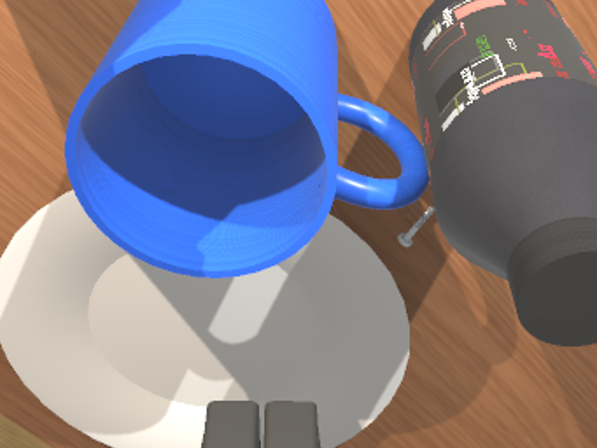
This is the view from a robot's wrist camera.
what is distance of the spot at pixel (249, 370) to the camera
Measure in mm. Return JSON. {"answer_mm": 397}
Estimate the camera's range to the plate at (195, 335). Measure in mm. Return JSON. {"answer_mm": 383}
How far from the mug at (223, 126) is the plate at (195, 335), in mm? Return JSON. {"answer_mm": 126}
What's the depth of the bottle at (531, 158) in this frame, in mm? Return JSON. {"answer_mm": 187}
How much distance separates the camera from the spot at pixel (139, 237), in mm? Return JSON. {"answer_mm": 243}
